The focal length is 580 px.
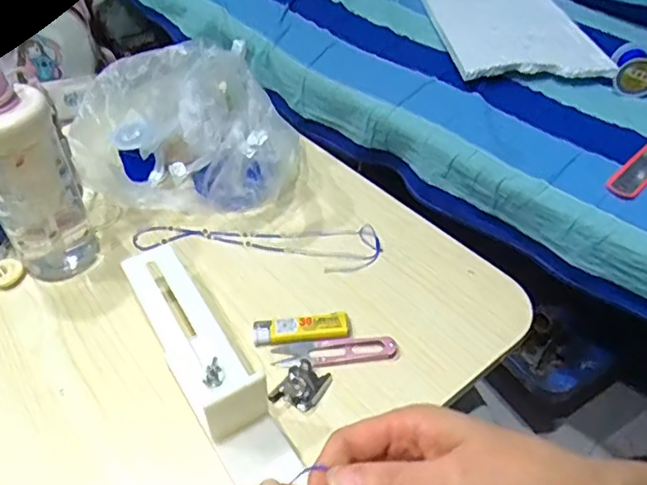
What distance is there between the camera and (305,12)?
1012 millimetres

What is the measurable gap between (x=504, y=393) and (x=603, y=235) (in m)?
0.432

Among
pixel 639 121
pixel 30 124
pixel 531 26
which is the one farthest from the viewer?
pixel 531 26

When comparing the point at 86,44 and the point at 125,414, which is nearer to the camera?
the point at 125,414

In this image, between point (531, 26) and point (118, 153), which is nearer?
point (118, 153)

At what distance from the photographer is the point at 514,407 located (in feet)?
3.264

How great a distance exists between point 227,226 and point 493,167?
1.158 ft

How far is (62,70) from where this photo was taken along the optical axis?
1.420 metres

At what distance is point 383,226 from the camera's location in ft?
1.961

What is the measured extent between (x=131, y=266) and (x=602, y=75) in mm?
682

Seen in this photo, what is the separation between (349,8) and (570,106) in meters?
0.436

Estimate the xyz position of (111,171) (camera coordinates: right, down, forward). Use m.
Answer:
(-0.214, -0.072, 0.590)

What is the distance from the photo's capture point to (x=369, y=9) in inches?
40.56

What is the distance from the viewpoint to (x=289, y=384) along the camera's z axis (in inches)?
18.09

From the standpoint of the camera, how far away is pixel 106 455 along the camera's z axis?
0.435m

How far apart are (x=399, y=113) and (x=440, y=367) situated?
43.7 cm

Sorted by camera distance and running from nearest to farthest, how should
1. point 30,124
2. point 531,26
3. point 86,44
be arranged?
point 30,124, point 531,26, point 86,44

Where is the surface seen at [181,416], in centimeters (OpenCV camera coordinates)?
(-10.9, 13.3, 44.6)

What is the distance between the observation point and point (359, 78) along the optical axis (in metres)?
0.897

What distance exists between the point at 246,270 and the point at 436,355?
196 millimetres

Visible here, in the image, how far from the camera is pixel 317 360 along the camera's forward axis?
19.03 inches

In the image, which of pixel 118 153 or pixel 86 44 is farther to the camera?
pixel 86 44

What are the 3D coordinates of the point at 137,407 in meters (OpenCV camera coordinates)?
(-0.146, 0.129, 0.456)
